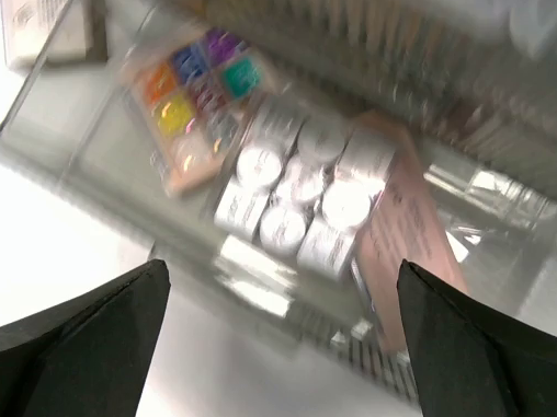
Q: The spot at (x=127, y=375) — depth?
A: 115 millimeters.
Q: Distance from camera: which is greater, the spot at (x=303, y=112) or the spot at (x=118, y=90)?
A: The spot at (x=118, y=90).
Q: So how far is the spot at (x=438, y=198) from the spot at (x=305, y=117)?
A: 76 millimeters.
